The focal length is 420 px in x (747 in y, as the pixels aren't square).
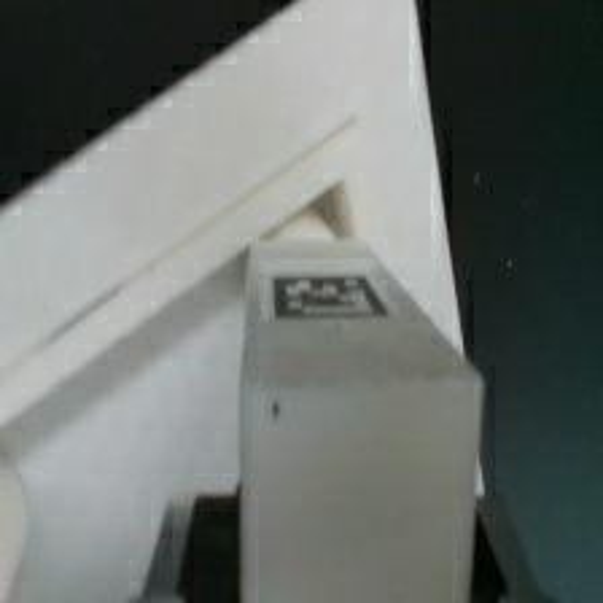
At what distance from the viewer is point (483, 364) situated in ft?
0.58

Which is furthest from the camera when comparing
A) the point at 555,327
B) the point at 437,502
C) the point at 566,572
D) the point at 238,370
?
the point at 566,572

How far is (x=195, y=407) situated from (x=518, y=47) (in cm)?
13.8

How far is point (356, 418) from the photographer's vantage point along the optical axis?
0.06 m

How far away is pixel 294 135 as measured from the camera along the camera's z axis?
0.12 meters

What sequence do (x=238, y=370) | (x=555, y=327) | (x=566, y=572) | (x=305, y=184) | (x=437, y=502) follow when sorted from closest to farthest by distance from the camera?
1. (x=437, y=502)
2. (x=305, y=184)
3. (x=238, y=370)
4. (x=555, y=327)
5. (x=566, y=572)

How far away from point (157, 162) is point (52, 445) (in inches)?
3.01

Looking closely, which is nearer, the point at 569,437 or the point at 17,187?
the point at 17,187

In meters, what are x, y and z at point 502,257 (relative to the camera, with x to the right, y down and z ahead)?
(0.077, -0.009, 0.169)

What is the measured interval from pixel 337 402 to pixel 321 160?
6.7 centimetres

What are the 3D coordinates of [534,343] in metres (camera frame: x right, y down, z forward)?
(0.096, 0.011, 0.179)

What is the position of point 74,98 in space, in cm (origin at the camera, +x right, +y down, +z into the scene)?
(-7.0, -3.4, 12.9)

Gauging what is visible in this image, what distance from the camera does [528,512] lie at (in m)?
0.20

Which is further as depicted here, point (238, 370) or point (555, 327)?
point (555, 327)

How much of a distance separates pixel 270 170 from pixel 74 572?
0.370ft

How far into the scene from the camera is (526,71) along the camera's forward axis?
0.514ft

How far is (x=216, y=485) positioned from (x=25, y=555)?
67 millimetres

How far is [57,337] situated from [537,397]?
0.18m

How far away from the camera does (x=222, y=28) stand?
134 millimetres

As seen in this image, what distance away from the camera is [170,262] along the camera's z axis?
0.12 m

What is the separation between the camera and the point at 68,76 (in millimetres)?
128

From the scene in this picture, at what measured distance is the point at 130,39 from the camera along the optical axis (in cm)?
12.9

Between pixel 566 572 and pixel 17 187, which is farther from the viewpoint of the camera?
pixel 566 572
